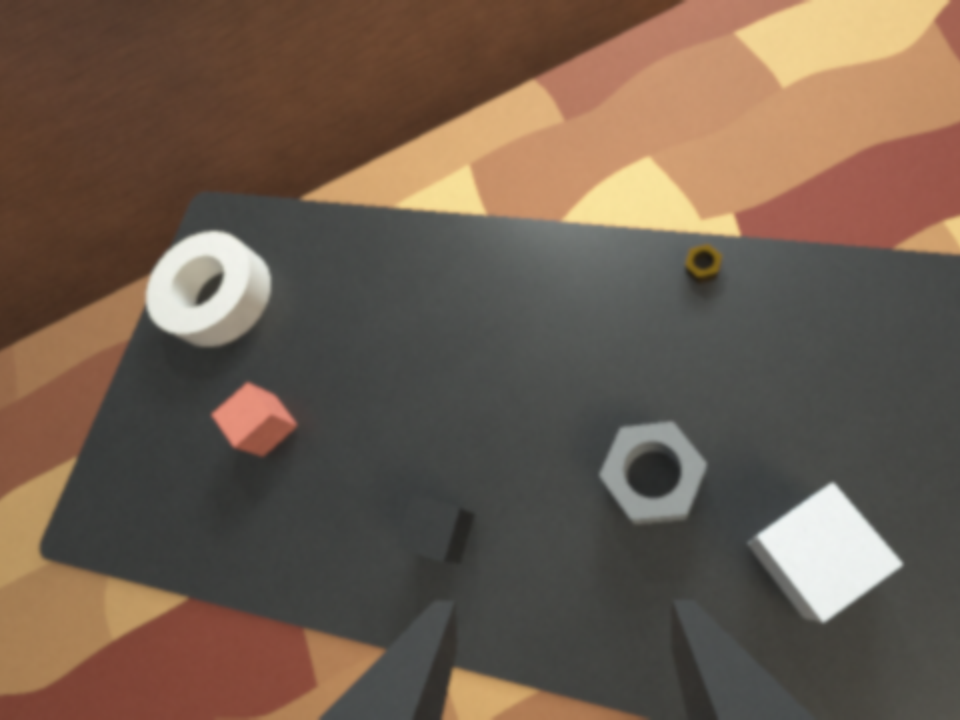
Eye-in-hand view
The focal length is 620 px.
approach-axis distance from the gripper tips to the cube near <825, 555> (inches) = 2.7
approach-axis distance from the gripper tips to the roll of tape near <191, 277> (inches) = 8.4
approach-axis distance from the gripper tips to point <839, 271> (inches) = 6.3
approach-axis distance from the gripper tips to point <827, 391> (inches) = 5.2
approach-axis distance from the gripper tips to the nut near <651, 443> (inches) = 4.6
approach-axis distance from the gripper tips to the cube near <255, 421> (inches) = 5.8
